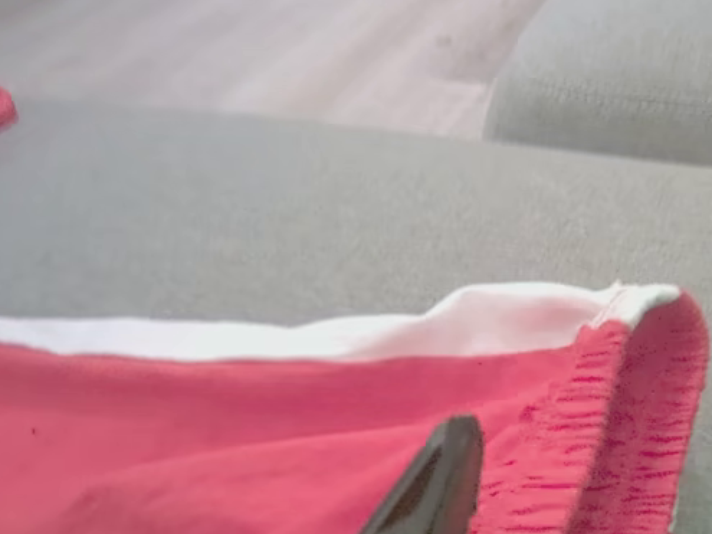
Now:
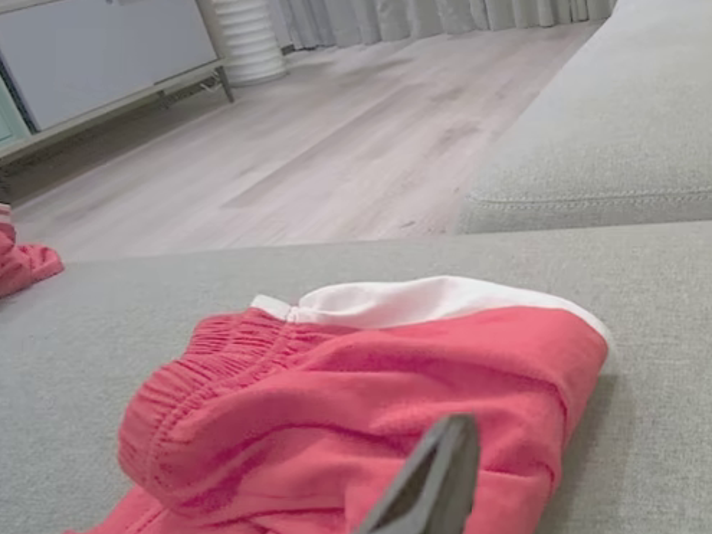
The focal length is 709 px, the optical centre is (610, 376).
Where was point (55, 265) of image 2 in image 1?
[6, 113]
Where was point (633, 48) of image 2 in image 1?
out of view
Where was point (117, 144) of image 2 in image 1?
out of view
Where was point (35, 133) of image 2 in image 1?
out of view
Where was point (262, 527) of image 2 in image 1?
out of view
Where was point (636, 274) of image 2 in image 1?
out of view
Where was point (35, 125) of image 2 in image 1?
out of view
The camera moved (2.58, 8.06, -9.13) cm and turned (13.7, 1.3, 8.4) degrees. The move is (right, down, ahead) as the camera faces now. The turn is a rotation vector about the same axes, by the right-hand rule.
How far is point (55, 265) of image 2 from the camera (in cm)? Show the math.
Match in image 1: (6, 113)
Lens distortion: too large to triangulate
Depth ≈ 51.8 cm
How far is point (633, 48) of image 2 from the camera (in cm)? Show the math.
Match in image 1: out of view, so can't triangulate
Depth ≈ 92.8 cm
